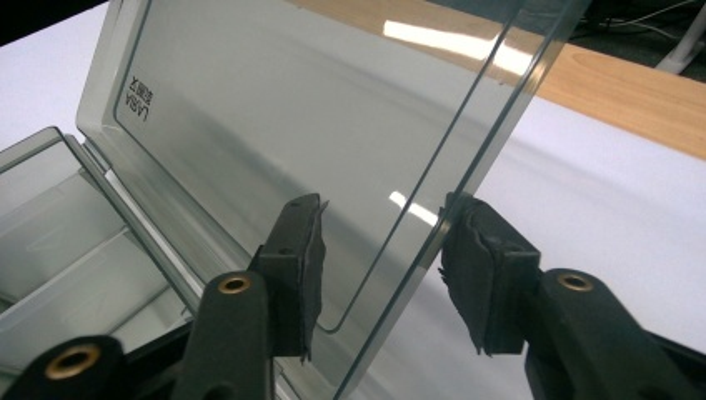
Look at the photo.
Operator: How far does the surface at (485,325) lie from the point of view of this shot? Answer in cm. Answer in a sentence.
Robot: From the viewpoint of this photo, the surface at (485,325) is 7.5 cm away.
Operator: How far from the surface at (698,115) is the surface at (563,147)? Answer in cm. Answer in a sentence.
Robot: The Euclidean distance from the surface at (563,147) to the surface at (698,115) measures 10.3 cm.
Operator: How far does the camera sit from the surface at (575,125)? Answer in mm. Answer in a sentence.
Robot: The distance between the lens and the surface at (575,125) is 200 mm.
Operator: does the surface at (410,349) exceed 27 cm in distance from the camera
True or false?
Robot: False.
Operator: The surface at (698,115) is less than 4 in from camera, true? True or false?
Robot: False.
